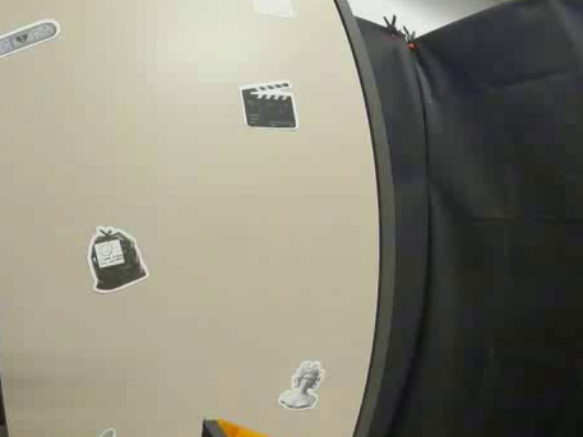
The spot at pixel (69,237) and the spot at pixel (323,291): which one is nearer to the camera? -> The spot at pixel (69,237)
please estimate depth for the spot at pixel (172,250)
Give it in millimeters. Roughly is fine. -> 305 mm
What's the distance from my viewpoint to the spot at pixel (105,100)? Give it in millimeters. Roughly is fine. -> 299 mm
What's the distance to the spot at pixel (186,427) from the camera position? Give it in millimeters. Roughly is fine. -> 299 mm
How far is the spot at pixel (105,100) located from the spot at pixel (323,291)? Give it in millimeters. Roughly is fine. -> 250 mm
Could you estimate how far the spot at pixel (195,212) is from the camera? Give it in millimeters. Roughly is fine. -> 314 mm
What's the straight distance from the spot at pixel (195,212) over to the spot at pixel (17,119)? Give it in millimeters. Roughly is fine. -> 169 mm
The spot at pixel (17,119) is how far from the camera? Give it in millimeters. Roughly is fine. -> 272 mm
